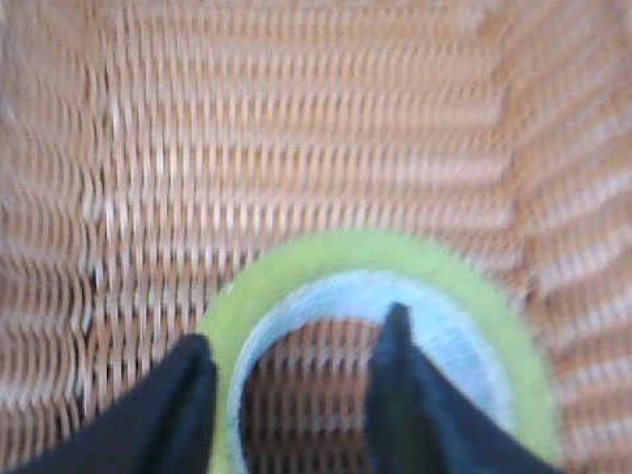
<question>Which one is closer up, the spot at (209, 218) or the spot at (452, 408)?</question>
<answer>Of the spot at (209, 218) and the spot at (452, 408), the one in front from the camera's view is the spot at (452, 408).</answer>
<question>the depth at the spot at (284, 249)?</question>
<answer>The estimated depth of the spot at (284, 249) from the camera is 20.2 cm.</answer>
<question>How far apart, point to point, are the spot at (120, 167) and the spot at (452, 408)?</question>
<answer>The Euclidean distance from the spot at (120, 167) to the spot at (452, 408) measures 20.0 cm.</answer>
